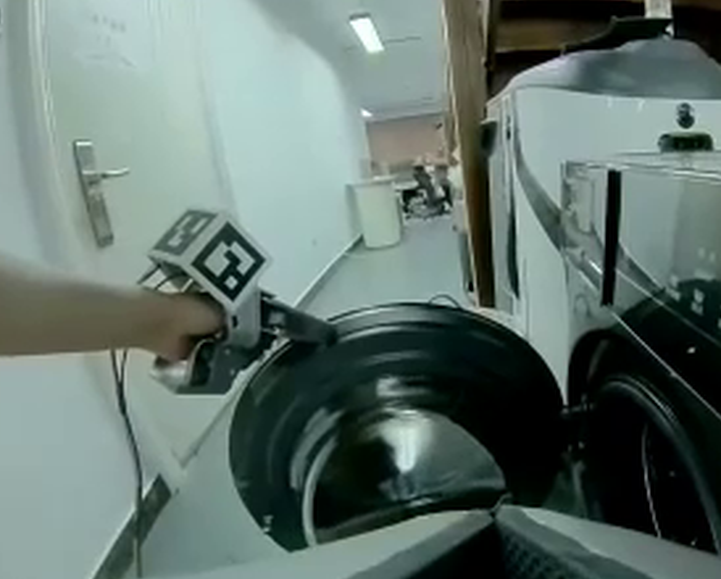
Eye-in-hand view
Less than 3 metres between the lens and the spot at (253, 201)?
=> Yes
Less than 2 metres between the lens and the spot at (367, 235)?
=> No
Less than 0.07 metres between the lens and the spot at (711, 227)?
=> No
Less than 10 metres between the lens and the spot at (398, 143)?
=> Yes
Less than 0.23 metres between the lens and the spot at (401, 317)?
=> No
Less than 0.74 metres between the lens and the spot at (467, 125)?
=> No
